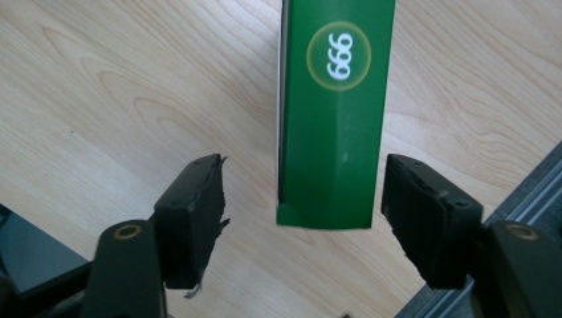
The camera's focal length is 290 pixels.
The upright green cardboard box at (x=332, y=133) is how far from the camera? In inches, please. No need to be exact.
Maybe 3 inches.
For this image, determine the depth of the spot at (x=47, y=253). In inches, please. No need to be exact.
Maybe 9 inches.
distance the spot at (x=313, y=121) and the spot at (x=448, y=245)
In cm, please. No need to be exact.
Roughly 5 centimetres in a straight line.
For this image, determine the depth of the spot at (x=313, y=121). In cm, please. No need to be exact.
That's 7 centimetres.
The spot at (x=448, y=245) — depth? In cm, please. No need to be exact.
Close to 7 centimetres.
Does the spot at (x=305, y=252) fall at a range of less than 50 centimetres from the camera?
Yes.
